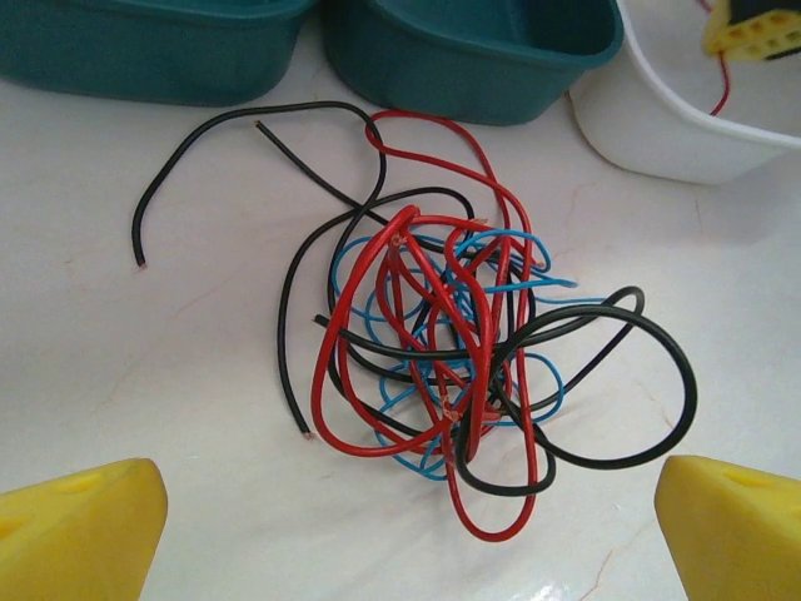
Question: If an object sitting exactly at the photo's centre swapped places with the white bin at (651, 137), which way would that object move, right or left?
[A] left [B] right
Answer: [B]

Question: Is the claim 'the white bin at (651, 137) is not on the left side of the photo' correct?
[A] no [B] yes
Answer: [B]

